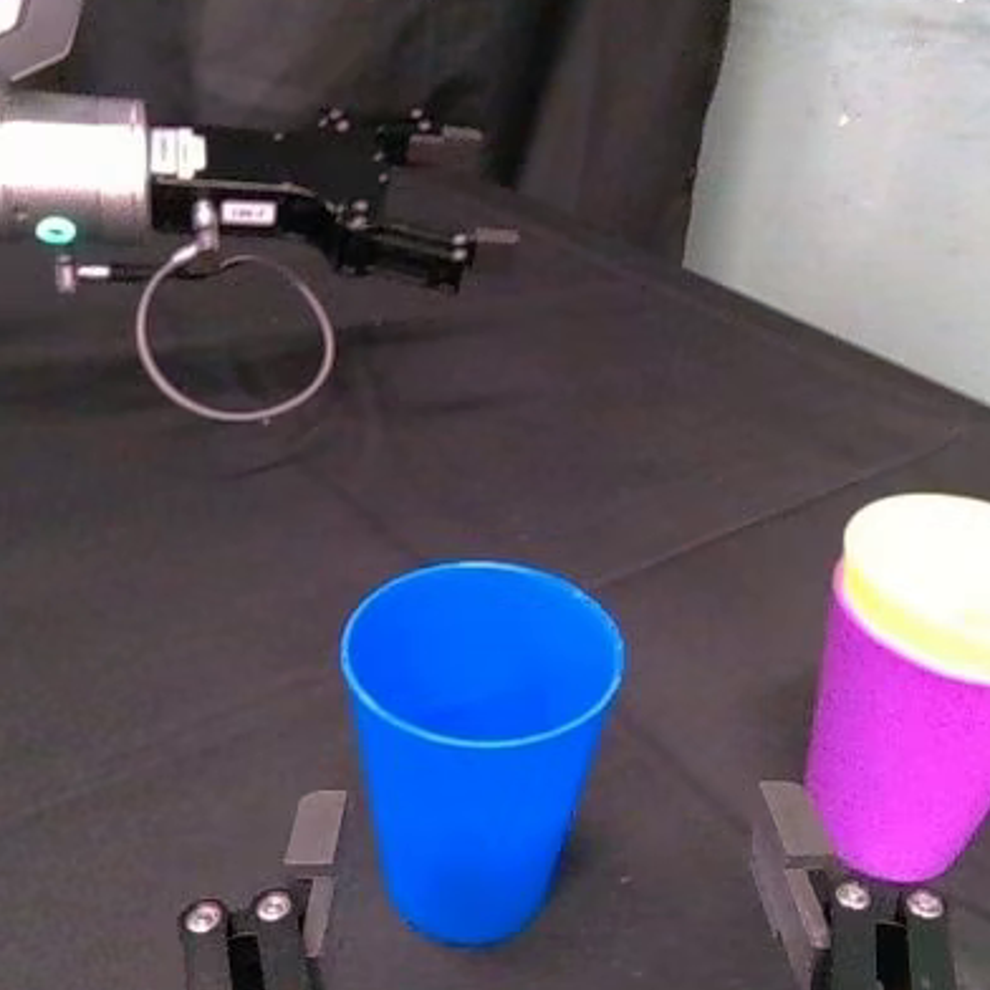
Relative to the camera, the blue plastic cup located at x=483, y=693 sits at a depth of 26.9 cm.
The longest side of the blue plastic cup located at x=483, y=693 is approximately 9.0 cm.
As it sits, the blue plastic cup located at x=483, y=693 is 8.3 cm tall.
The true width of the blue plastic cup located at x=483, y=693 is 5.4 cm.
